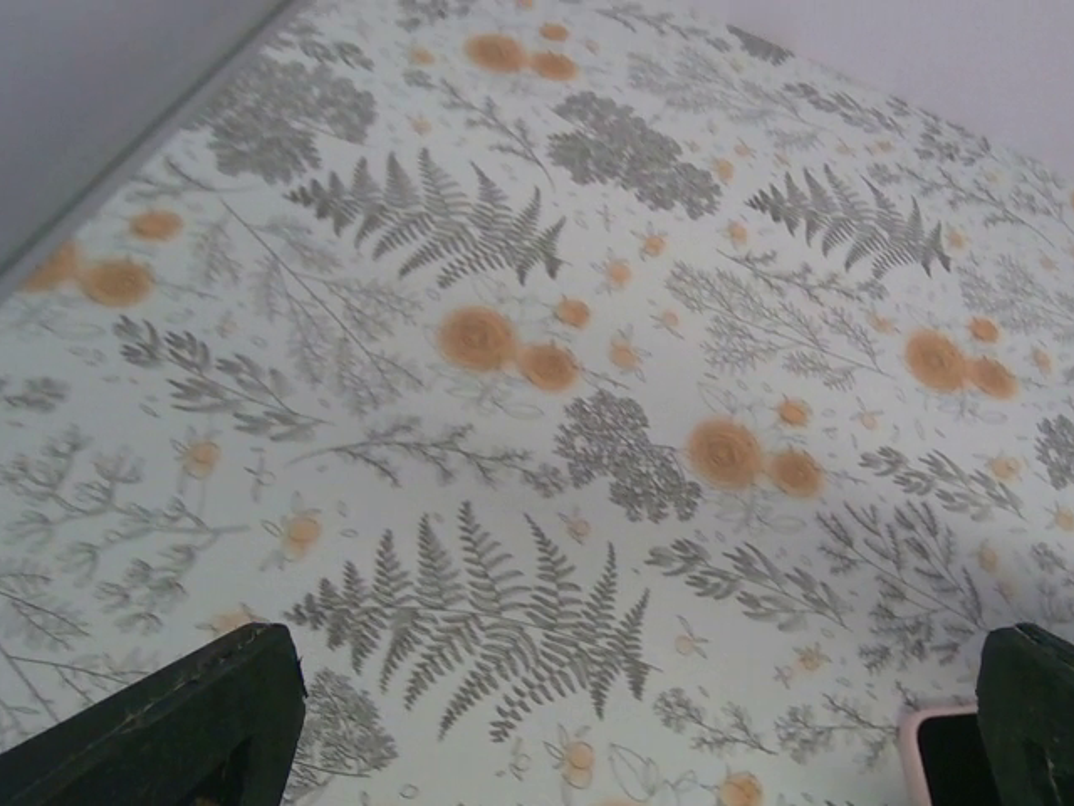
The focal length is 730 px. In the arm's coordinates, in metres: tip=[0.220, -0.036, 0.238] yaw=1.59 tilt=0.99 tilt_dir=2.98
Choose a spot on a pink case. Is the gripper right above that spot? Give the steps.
Pink case: pixel (910, 751)
Going straight down, the gripper lands at: (486, 772)
Error right in the picture ~ 0.193 m
Error up in the picture ~ 0.011 m
Picture right, in the arm's axes = (cos(yaw), sin(yaw)) = (cos(1.59), sin(1.59)) = (-0.019, 1.000)
Picture up, in the arm's axes = (-sin(yaw), cos(yaw)) = (-1.000, -0.019)
Move = error right * picture right + error up * picture up = 0.193 * (-0.019, 1.000) + 0.011 * (-1.000, -0.019) = (-0.015, 0.193) m
New position = tip + move = (0.220, -0.036) + (-0.015, 0.193) = (0.205, 0.157) m
Distance to move = sqrt((-0.015)**2 + 0.193**2) = 0.194 m
Lined up (within 0.02 m)? 0.194 >= 0.02, so no
